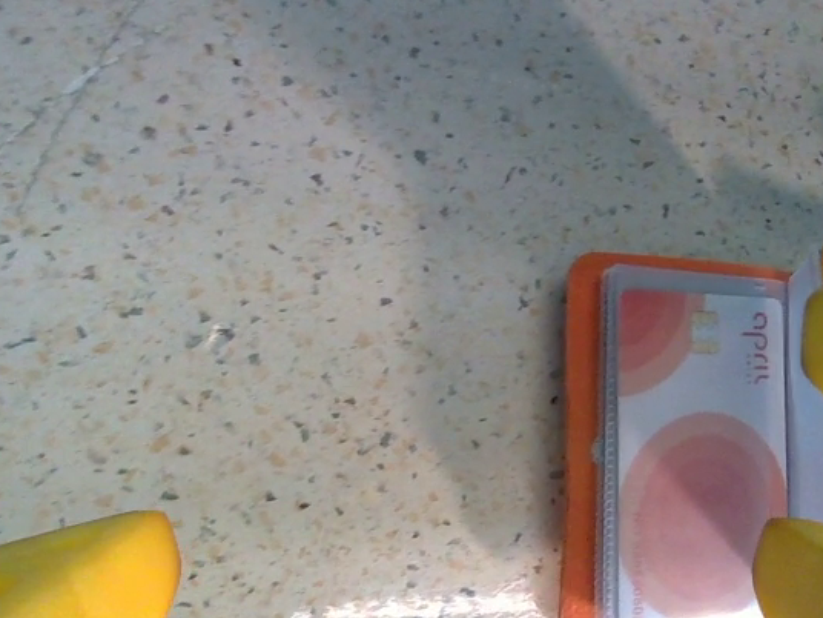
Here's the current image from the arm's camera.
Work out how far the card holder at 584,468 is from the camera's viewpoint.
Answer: 15.5 cm
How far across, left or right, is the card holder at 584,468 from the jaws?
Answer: right by 3.1 cm
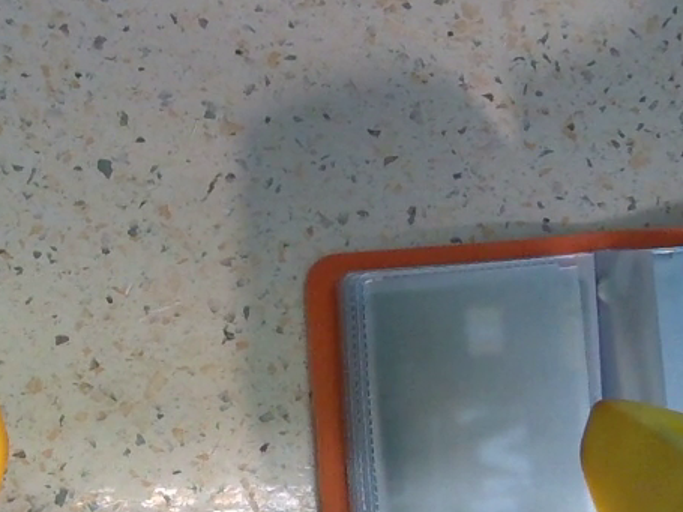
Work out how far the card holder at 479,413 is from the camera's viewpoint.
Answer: 13.1 cm
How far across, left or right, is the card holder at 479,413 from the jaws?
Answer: right by 4.2 cm
